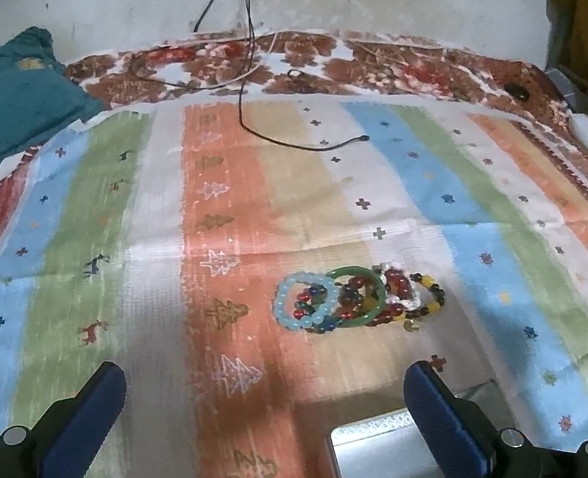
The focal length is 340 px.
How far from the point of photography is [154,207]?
16.11 inches

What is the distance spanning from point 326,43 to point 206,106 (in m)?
0.457

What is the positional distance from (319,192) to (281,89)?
0.375 metres

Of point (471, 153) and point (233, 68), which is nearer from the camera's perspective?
point (471, 153)

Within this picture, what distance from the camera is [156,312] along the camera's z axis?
303mm

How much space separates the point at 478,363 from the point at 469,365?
0.036 feet

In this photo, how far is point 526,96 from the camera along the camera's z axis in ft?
2.840

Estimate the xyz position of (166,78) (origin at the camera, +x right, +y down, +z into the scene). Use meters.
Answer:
(-0.291, -0.386, 0.709)

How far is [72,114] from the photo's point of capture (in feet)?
1.880

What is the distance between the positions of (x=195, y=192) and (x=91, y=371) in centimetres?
26.1

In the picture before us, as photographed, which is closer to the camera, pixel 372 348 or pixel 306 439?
pixel 306 439

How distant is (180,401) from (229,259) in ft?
0.532

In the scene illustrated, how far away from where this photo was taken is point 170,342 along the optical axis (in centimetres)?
28.1

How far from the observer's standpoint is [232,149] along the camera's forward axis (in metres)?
0.513

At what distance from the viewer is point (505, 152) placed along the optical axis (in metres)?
0.629

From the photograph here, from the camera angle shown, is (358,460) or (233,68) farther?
(233,68)

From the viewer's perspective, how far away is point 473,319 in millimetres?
327

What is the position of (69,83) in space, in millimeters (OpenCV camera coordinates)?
(-508, -381, 616)

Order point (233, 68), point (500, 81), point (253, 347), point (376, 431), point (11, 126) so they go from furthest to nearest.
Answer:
1. point (500, 81)
2. point (233, 68)
3. point (11, 126)
4. point (253, 347)
5. point (376, 431)

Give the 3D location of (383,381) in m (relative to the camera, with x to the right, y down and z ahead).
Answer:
(0.082, 0.124, 0.277)

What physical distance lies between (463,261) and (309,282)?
19.8cm

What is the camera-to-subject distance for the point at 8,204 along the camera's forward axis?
0.404 metres

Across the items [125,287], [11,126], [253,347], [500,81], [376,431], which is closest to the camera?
[376,431]
